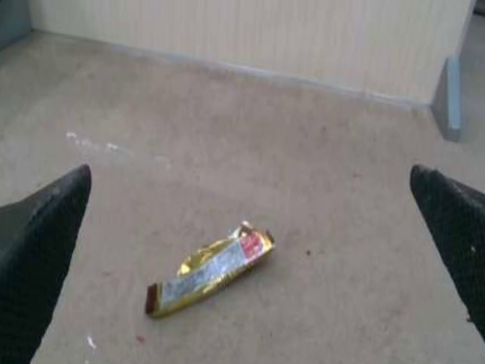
the gold snack wrapper distance from lens	19.6in
longest extent of the gold snack wrapper	7.6in
